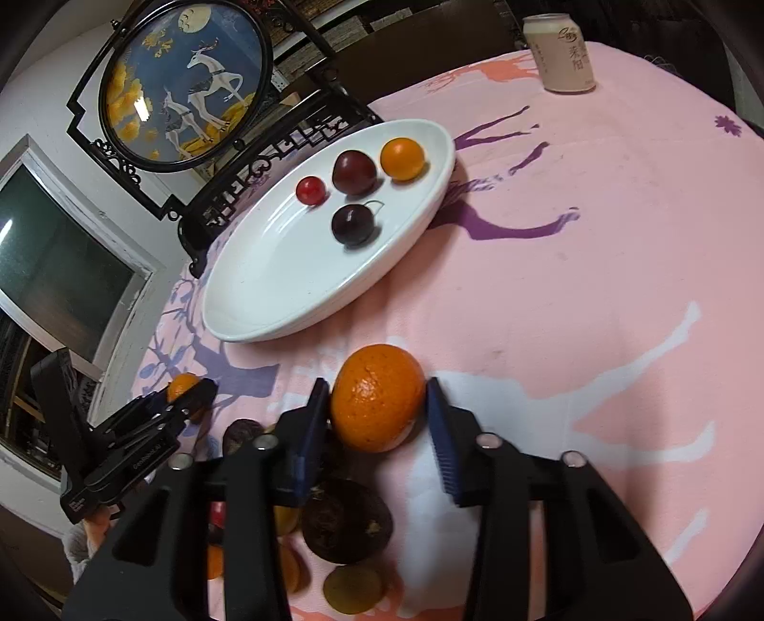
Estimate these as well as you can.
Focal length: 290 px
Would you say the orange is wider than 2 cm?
yes
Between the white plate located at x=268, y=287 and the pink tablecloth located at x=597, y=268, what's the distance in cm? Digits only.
24.2
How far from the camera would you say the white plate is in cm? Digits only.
24.5
